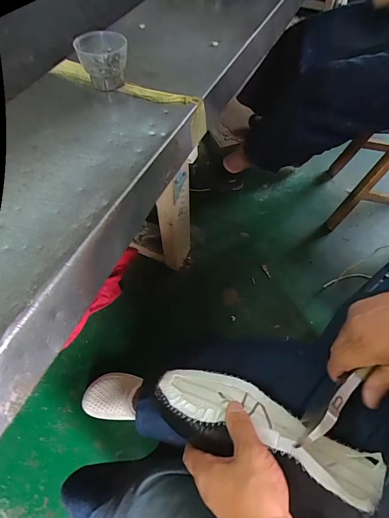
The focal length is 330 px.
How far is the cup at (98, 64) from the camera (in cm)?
42.6
